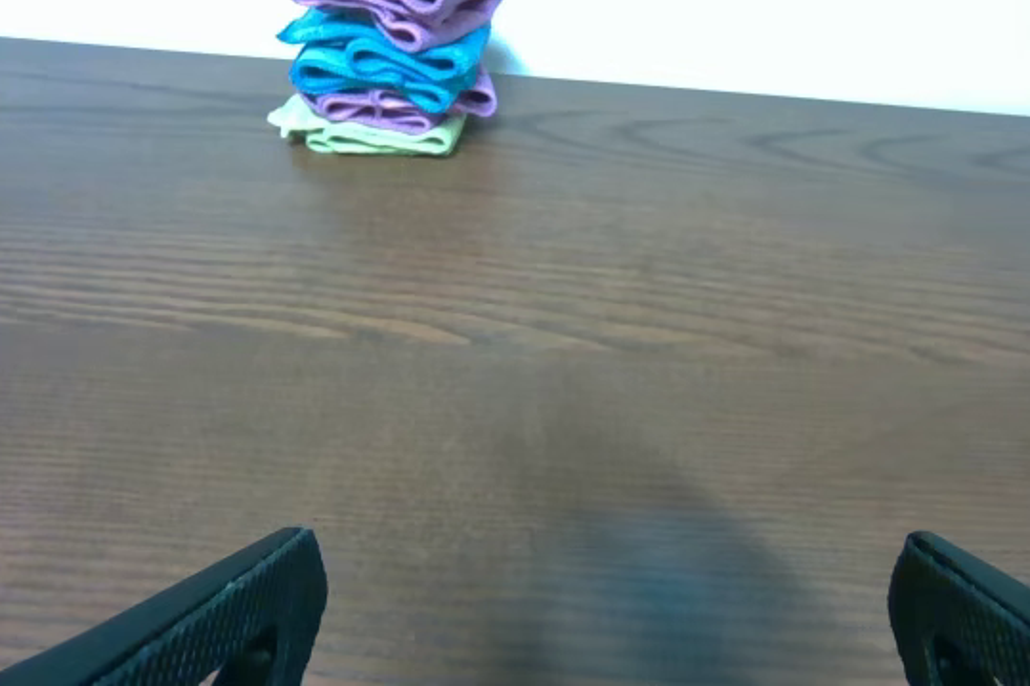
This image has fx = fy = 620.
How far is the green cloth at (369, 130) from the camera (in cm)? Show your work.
True size ≈ 13.9 cm
Edge pixels: (268, 118), (455, 141)
Size in the image = √((455 − 268)² + (141 − 118)²) = 188 px
Depth = focal length × true size ÷ size in the image = 620 × 13.9 ÷ 188 = 45.8 cm
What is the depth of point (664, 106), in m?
0.543
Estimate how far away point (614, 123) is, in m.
0.510
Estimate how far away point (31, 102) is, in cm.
45.5
